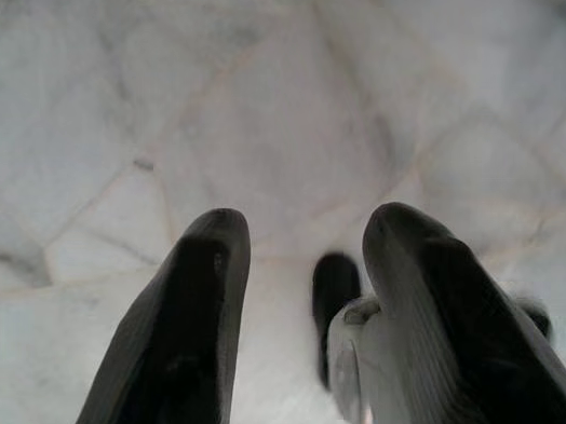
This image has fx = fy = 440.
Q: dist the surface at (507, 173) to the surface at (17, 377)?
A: 32.0 inches
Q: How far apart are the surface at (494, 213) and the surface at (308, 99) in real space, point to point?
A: 13.0 inches
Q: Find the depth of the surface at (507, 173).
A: 26.4 inches
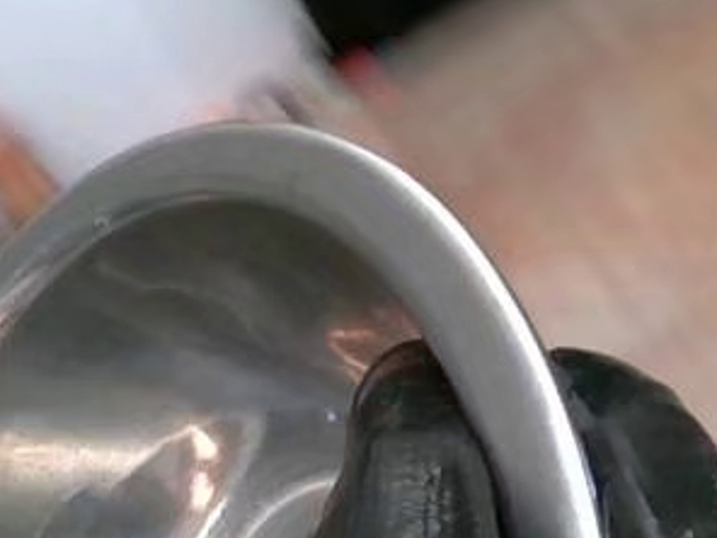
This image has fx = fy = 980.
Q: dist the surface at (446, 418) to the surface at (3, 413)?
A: 3.6 inches
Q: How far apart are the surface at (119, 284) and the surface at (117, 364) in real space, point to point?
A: 0.6 inches
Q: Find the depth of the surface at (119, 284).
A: 5.2 inches
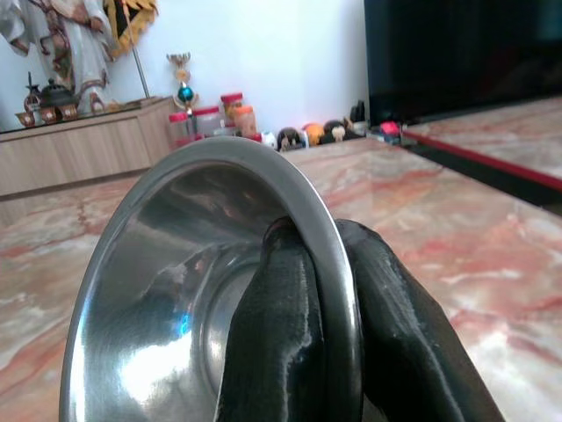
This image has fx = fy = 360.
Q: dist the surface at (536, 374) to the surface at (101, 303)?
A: 10.8 inches
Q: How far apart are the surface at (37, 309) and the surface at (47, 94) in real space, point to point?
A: 35.4 inches
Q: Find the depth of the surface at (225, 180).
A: 4.6 inches
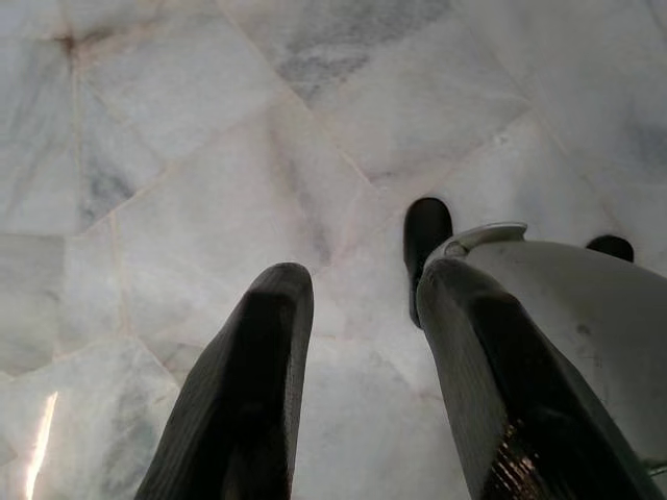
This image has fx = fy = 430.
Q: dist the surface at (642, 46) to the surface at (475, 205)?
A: 12.4 inches
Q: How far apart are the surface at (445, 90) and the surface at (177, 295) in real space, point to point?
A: 21.0 inches
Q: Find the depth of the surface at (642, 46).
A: 23.3 inches
